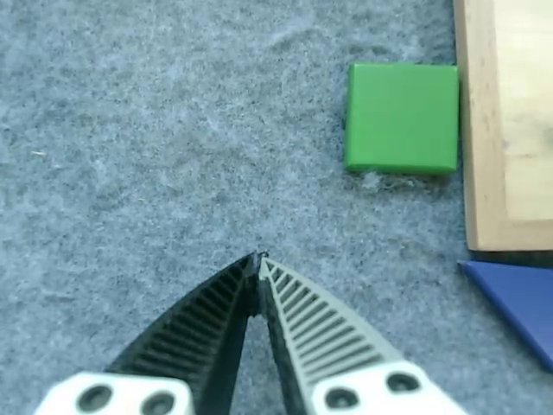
- Left or right: which way does the blue triangle travel to reach the green square in this shot?
= left
- if the fingers only open to 2 inches, is the green square too wide for them? Reply YES or NO.
= NO
- The green square doesn't move. Which direction in the frame, up or down, does the blue triangle have to travel to reach it?
= up
